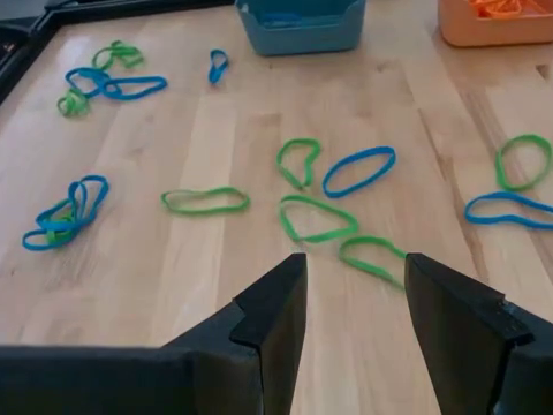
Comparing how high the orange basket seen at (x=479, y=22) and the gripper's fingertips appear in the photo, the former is higher.
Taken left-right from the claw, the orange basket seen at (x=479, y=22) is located 161 mm to the right.
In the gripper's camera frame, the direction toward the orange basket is up.
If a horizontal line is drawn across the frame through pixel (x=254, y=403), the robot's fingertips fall above it.
